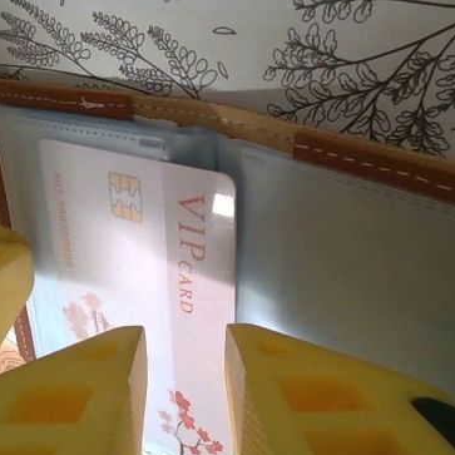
Which word wrongly describes where the wallet is relative to the thin credit card seen at (142, 228), left or right?
A: right B: left
B

After rotating the picture half a turn, is the wallet on the right or left of the thin credit card seen at (142, 228)?
A: left B: right
A

